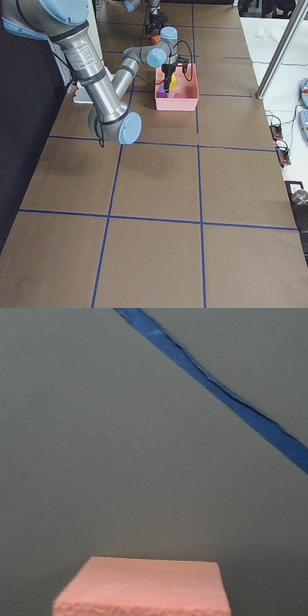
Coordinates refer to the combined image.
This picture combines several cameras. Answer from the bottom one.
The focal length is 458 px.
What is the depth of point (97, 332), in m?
0.222
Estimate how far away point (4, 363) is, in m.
0.221
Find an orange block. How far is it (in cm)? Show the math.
Location: (142, 606)
Edge pixels: (54, 603), (228, 603)
Size in pixels = 228 - 54 = 174 px
True size ≈ 5.8 cm
Depth = focal length · true size / size in pixels = 458 · 5.8 / 174 = 15.3 cm
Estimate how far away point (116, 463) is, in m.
0.218
